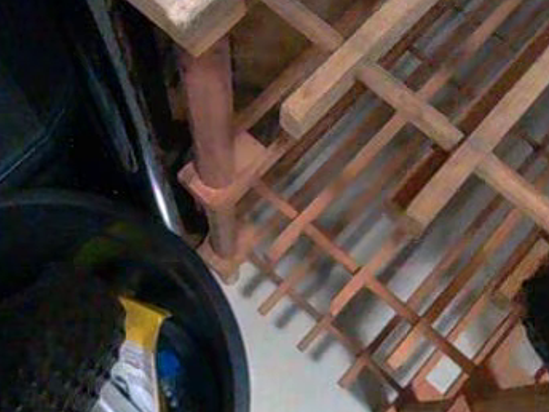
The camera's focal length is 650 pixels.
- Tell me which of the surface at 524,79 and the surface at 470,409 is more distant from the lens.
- The surface at 470,409
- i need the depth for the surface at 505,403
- ~344 millimetres
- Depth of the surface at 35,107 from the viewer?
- ~418 millimetres
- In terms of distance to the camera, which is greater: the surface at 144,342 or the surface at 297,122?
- The surface at 144,342
